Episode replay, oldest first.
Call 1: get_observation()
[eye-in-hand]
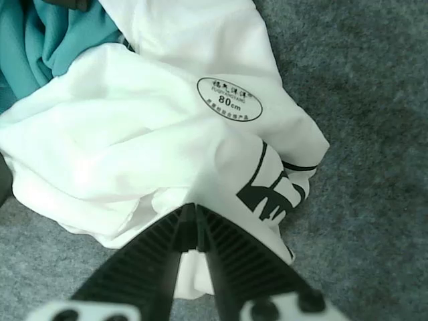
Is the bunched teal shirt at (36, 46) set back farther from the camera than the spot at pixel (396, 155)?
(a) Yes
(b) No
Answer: b
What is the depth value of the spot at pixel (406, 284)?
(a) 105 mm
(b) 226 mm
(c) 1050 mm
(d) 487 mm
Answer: b
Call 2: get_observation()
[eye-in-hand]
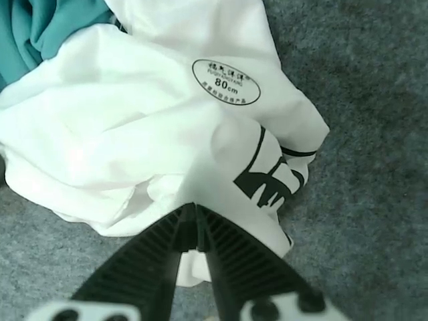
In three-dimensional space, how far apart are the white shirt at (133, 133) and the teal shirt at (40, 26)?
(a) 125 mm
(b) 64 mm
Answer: b
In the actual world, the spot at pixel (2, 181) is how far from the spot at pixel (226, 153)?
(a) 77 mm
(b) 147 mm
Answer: b
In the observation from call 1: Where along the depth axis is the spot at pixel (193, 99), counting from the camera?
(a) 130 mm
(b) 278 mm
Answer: a
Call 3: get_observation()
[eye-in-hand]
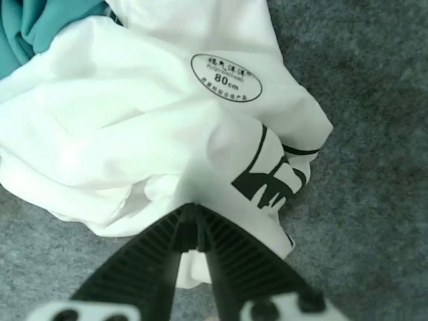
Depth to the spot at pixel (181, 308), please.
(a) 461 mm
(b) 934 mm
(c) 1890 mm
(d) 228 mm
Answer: d
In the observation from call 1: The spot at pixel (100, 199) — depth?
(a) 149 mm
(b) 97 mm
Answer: a
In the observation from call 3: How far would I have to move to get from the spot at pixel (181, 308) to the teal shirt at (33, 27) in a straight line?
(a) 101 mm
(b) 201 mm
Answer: b
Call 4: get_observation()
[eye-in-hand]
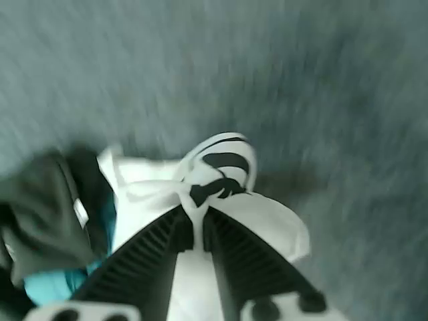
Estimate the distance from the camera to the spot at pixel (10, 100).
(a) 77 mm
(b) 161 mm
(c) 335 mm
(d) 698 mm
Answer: c
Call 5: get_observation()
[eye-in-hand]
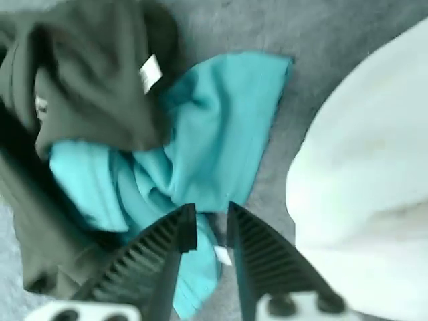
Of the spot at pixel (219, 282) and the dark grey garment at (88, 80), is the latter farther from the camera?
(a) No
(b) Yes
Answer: a
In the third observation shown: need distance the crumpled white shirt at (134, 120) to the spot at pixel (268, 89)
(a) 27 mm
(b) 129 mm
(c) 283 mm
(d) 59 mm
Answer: d
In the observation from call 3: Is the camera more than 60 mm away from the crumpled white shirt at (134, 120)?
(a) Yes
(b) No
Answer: a
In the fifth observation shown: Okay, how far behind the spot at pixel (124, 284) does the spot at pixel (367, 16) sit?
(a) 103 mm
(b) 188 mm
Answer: a
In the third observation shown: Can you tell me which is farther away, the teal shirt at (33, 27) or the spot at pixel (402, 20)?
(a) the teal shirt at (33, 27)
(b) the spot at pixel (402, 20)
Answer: b
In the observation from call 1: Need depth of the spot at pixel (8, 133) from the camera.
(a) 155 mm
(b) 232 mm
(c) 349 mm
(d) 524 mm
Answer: a
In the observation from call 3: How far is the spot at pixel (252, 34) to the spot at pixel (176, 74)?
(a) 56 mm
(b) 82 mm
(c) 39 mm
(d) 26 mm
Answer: a
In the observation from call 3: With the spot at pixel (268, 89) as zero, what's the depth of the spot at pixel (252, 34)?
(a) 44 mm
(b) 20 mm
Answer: b
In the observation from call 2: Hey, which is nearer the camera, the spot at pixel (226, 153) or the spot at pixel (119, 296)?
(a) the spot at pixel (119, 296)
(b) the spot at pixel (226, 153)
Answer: a
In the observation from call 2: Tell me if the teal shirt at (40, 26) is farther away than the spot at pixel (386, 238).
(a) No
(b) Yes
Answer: a
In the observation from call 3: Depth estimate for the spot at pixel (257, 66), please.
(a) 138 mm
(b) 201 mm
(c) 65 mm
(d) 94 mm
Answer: a
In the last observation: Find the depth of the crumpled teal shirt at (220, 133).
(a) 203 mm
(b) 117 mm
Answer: a
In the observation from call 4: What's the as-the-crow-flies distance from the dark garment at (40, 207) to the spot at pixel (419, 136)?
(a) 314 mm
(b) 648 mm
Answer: a
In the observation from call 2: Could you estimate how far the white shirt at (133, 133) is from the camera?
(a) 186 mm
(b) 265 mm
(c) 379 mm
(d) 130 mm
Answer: d
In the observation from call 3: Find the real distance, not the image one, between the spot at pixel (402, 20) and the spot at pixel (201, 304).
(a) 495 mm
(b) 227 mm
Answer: b
